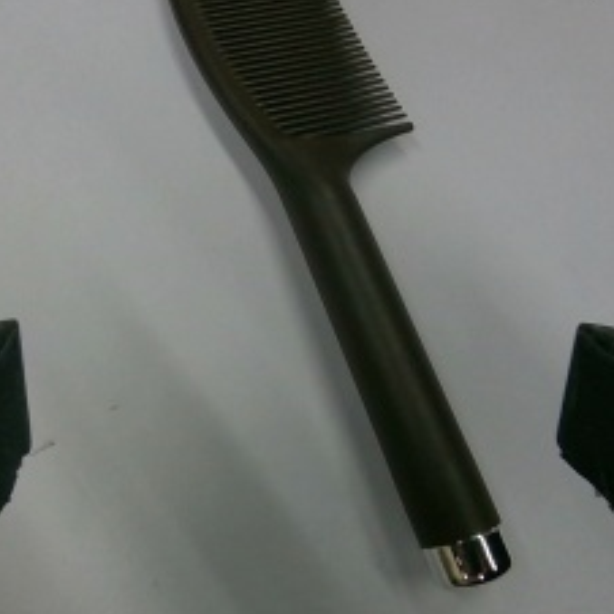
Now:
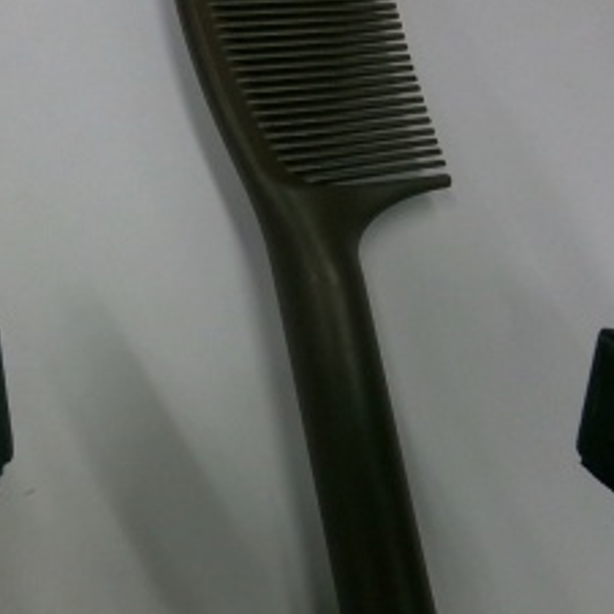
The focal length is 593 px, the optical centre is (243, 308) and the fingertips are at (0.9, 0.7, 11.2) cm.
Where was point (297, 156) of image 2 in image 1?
[287, 118]
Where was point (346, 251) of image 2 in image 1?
[339, 179]
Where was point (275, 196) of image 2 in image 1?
[275, 148]
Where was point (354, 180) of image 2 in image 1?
[335, 132]
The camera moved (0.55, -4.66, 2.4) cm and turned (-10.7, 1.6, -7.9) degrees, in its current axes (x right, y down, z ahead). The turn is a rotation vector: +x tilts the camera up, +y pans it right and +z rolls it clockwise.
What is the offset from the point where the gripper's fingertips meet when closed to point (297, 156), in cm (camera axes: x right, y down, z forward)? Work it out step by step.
Match in image 1: (287, 118)
Lens distortion: small
With the camera's turn undone = (287, 118) rotated by (10.7, -1.6, 7.9) degrees = (309, -5)
Disparity in y = -5 - 156 = -161 px
Pixels from centre = -5 - 308 = -313 px
Depth = (focal length * move down - pixels from centre * move ahead) / disparity = (593 * (-4.66) - (-313) * 2.4) / (-161) = (-2763.38 - (-751.2)) / (-161) = -2012.18 / (-161) = 12.5 cm
Right of the camera = (x - centre x) * depth / focal length = (297 - 243) * 12.5 / 593 = 1.1 cm
Down from the camera = (y - centre y) * depth / focal length = (156 - 308) * 12.5 / 593 = -3.2 cm
From the fingertips = (right, down, depth) - fingertips = (1.1, -3.2, 12.5) - (0.9, 0.7, 11.2) = (0.2, -3.9, 1.3) cm
Is that point where the fingertips would close? no
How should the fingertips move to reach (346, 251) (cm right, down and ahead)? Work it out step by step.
Match in image 1: (339, 179)
Lens distortion: small
With the camera's turn undone = (339, 179) rotated by (10.7, -1.6, 7.9) degrees = (353, 72)
Disparity in y = 72 - 251 = -179 px
Pixels from centre = 72 - 308 = -236 px
Depth = (focal length * move down - pixels from centre * move ahead) / disparity = (593 * (-4.66) - (-236) * 2.4) / (-179) = (-2763.38 - (-566.4)) / (-179) = -2196.98 / (-179) = 12.3 cm
Right of the camera = (x - centre x) * depth / focal length = (346 - 243) * 12.3 / 593 = 2.1 cm
Down from the camera = (y - centre y) * depth / focal length = (251 - 308) * 12.3 / 593 = -1.2 cm
From the fingertips = (right, down, depth) - fingertips = (2.1, -1.2, 12.3) - (0.9, 0.7, 11.2) = (1.2, -1.9, 1.1) cm
Is that point where the fingertips would close? maybe
